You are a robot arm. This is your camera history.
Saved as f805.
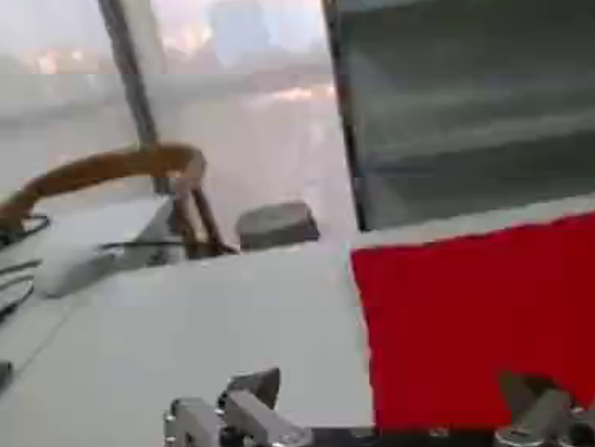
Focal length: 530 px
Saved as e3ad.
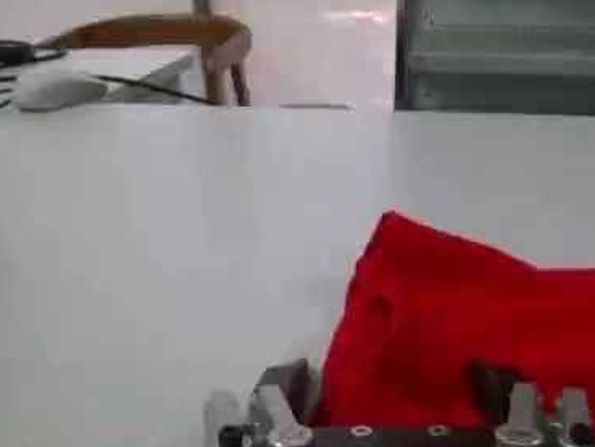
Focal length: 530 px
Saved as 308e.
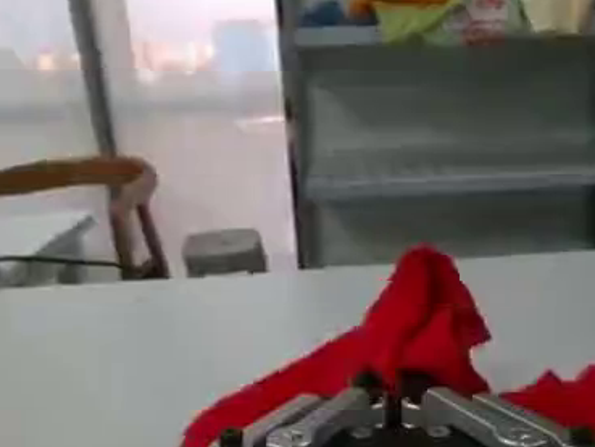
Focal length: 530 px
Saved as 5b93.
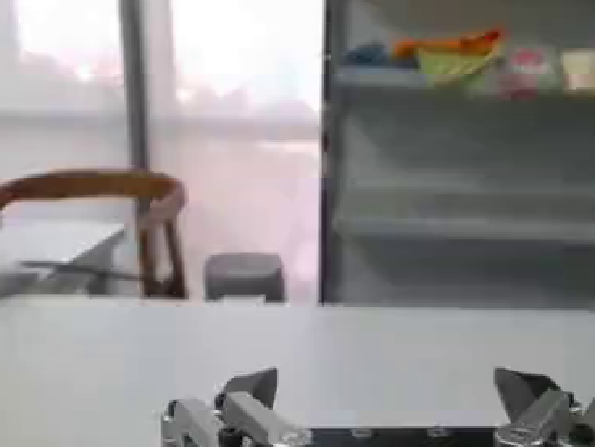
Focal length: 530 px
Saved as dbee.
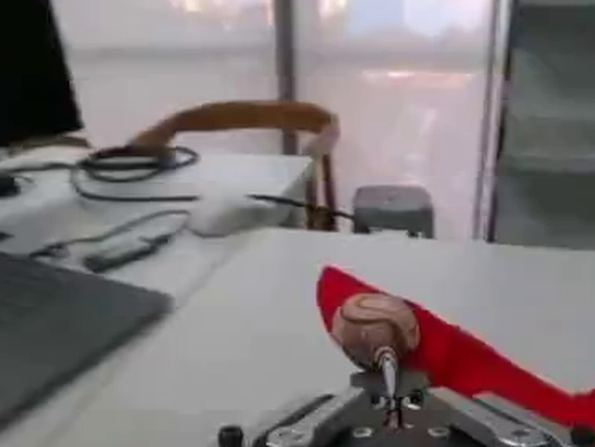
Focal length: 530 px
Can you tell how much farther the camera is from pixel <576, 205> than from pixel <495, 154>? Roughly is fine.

Approx. 39 centimeters.

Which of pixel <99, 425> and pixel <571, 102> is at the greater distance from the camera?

Pixel <571, 102>.

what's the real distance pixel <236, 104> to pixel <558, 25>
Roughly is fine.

Approx. 102 centimeters.

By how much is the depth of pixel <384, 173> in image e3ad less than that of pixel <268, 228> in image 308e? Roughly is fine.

157 centimeters.

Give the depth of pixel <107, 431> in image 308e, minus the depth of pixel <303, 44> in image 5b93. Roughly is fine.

-142 centimeters.

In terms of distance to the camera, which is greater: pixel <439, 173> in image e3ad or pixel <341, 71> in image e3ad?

Pixel <341, 71> in image e3ad.

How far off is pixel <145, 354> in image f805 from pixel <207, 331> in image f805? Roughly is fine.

Approx. 6 centimeters.

